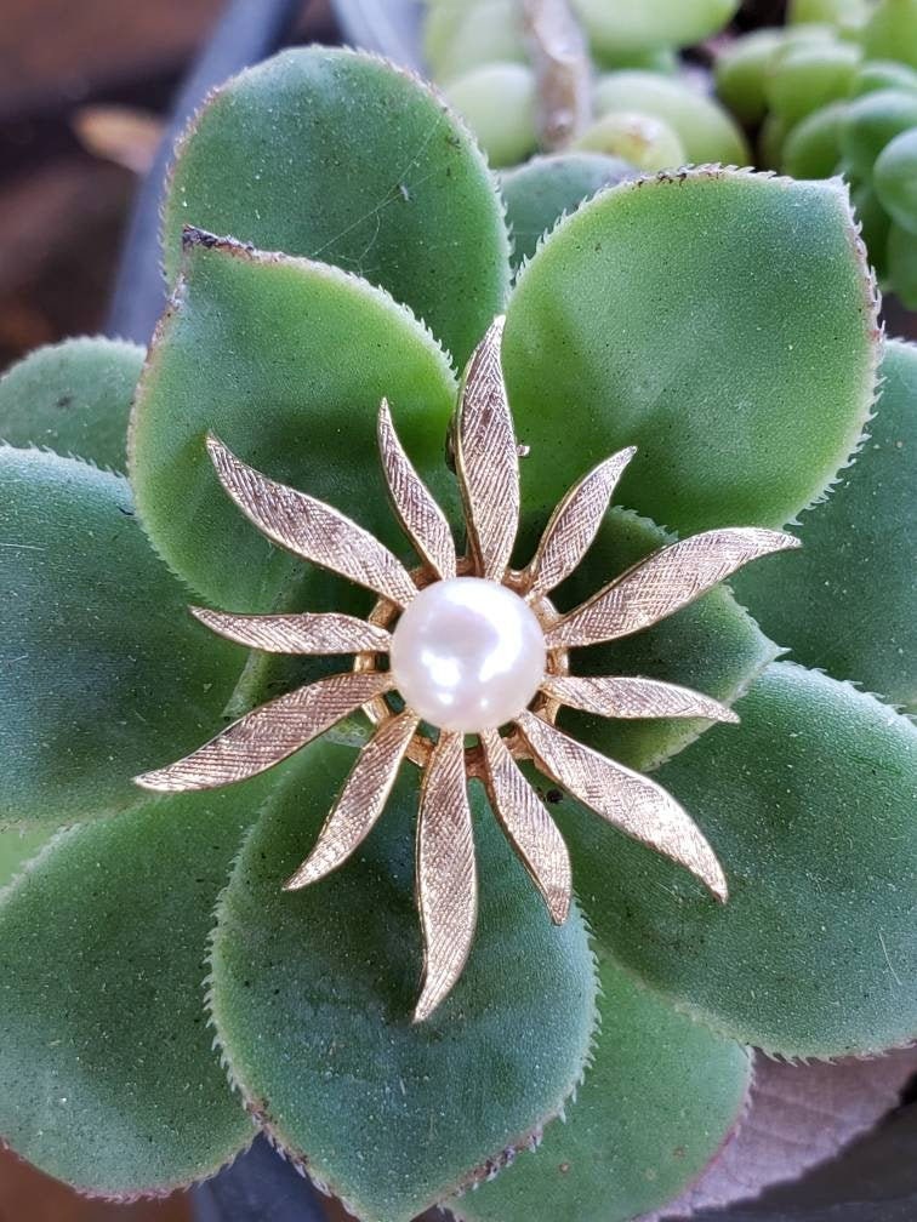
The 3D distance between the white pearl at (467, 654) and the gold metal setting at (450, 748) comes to 0.3 inches.
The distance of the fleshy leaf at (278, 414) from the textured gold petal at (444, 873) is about 1.0 inches.
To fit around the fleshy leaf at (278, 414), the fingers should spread 0.7 inches.
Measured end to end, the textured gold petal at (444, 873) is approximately 0.6 inches.
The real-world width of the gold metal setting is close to 1.4 inches.
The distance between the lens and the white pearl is 3.4 inches.
